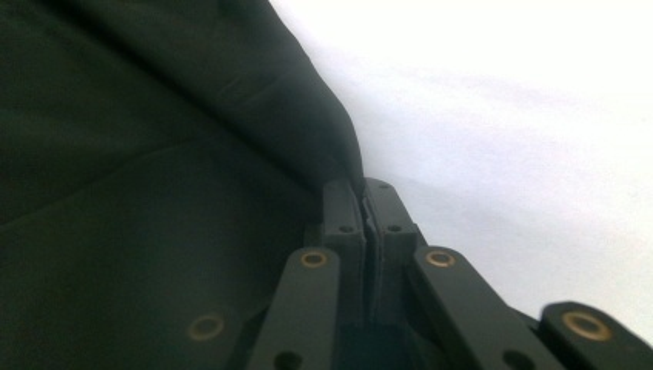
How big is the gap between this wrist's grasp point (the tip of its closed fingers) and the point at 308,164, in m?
0.036

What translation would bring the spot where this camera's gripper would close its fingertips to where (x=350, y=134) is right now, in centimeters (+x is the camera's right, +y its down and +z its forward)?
(0.0, -2.7, 1.4)

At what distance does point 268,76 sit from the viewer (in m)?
0.152

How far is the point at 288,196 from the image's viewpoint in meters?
0.148

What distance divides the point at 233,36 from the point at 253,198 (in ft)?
0.262

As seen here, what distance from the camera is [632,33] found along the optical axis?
13.7cm

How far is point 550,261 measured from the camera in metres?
0.134

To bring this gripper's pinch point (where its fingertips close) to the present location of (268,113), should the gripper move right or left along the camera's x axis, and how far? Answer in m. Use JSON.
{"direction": "left", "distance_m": 0.034}

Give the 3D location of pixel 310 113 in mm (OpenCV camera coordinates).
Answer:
(-6, -30, 140)

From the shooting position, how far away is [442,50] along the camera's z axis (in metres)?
0.149

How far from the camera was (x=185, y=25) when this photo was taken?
0.535 ft

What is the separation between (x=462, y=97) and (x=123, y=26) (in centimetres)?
16.4

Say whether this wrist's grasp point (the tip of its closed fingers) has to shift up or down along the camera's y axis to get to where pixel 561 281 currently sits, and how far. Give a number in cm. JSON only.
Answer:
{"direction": "down", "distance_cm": 3.0}

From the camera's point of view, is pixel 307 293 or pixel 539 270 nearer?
pixel 307 293

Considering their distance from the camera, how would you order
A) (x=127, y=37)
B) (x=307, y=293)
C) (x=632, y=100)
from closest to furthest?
(x=307, y=293)
(x=632, y=100)
(x=127, y=37)

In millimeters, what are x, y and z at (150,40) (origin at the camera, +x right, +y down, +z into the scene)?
(-85, -70, 161)

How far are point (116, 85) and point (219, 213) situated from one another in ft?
0.282

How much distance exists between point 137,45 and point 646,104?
8.70 inches

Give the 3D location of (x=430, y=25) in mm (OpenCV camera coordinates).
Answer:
(48, -73, 152)

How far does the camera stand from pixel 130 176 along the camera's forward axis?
0.155 metres

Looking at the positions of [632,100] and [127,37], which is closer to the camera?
[632,100]

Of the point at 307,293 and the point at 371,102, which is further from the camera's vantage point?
the point at 371,102

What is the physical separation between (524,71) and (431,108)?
41mm

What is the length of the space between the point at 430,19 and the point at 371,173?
0.075 meters

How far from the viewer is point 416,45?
15.2cm

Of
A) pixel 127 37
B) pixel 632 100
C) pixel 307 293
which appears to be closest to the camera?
pixel 307 293

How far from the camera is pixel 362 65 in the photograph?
15.8 centimetres
